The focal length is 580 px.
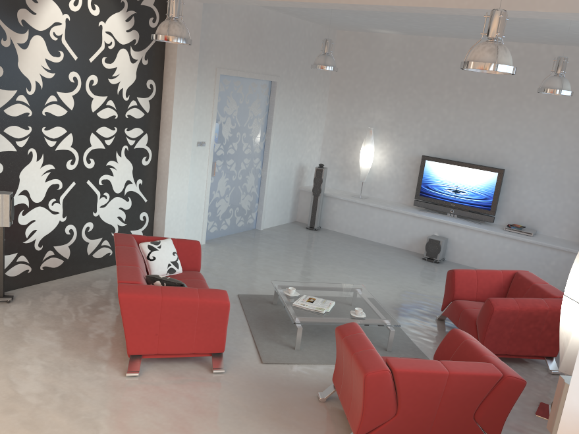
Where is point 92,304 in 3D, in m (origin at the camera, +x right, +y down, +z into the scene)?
(-2.05, 0.91, 6.06)

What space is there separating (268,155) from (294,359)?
16.1ft

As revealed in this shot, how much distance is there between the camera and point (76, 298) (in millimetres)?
6163

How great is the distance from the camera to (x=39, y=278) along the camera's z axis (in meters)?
6.42

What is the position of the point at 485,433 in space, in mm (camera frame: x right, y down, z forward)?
(1419, 1561, 4182)

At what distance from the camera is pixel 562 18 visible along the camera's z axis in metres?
5.15

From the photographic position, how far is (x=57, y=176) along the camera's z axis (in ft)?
20.8

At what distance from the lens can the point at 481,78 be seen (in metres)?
9.43

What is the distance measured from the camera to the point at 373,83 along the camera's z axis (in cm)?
1043

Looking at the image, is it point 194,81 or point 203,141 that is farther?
point 203,141

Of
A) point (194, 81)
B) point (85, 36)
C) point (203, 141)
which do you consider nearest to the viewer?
point (85, 36)

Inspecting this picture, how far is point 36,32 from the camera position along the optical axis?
19.0ft

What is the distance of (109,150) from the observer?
6.87 metres

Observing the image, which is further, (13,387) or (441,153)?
(441,153)

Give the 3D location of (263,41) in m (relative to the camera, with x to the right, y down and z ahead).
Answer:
(-0.39, -2.66, 8.91)

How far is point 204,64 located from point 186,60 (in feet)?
2.02

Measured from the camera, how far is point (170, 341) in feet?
16.0

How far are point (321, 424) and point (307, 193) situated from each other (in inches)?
262

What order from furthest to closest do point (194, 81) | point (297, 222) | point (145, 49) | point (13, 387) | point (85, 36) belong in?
point (297, 222)
point (194, 81)
point (145, 49)
point (85, 36)
point (13, 387)

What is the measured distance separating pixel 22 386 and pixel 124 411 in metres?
0.85

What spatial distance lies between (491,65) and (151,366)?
3.55 metres

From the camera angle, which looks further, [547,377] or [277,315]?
[277,315]

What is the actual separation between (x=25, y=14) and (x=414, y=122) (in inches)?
255
